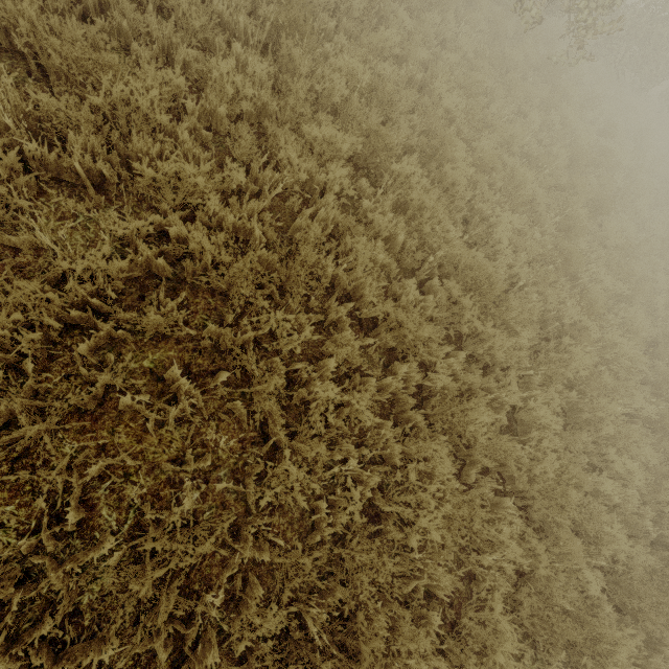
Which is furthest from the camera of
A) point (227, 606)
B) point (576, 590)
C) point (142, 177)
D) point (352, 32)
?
point (352, 32)

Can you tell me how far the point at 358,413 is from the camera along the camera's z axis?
11.2 feet

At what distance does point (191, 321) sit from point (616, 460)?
6468mm

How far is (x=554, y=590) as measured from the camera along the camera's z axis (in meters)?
3.78

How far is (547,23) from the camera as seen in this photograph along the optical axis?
1223 cm

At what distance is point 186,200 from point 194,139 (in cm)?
87

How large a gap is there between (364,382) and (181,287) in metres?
2.16

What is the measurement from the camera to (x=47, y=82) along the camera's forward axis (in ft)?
10.9

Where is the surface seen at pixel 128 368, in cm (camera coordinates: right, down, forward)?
(-176, 29, 286)

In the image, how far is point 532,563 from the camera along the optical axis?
3.80 meters

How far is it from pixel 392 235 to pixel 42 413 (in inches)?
165

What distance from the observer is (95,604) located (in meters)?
2.31

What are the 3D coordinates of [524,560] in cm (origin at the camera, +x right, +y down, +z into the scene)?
(200, 239, 353)

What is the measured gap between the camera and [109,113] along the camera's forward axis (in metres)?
3.30

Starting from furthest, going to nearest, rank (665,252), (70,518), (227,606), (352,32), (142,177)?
(665,252)
(352,32)
(142,177)
(227,606)
(70,518)

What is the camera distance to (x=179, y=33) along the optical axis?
13.0 ft

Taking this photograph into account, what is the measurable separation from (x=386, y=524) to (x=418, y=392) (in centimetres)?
157

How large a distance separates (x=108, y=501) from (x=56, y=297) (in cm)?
154

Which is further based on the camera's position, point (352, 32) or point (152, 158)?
point (352, 32)

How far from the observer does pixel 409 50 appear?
6762mm

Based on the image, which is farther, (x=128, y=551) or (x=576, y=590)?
(x=576, y=590)

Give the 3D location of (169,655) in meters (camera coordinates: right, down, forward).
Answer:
(-1.19, 2.31, 2.41)

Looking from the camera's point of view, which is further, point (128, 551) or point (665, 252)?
point (665, 252)
